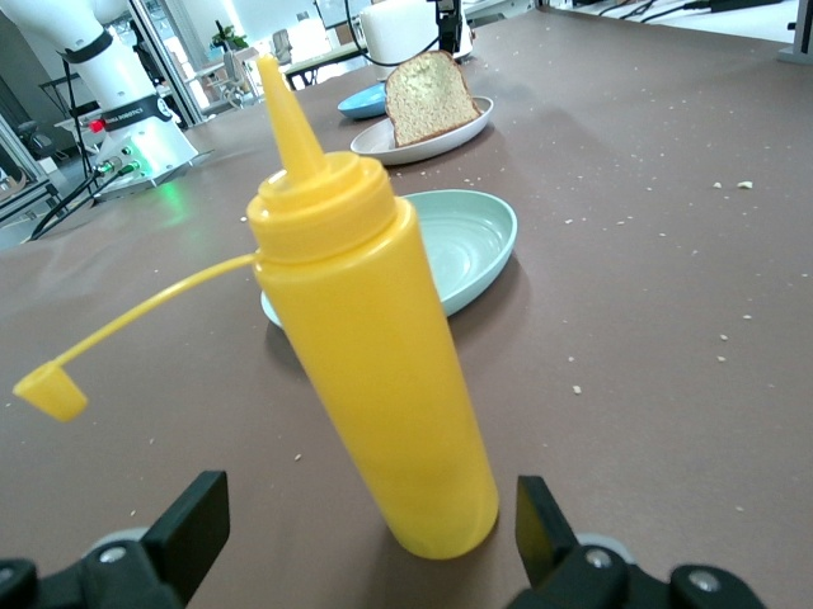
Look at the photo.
Operator: In the gripper's frame, what is the left/right and up/down move toward the yellow mustard bottle near (367, 354) (mm)?
Robot: Left: 0 mm, up: 51 mm.
